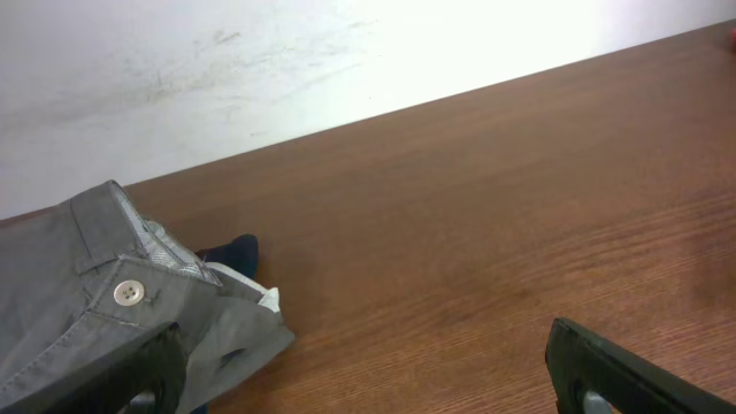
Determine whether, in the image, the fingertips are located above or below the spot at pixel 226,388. above
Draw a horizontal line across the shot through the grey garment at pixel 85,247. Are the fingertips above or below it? below
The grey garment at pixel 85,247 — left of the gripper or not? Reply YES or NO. YES
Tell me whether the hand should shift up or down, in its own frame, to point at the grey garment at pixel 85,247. down
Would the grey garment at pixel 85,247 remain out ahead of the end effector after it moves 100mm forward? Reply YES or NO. YES
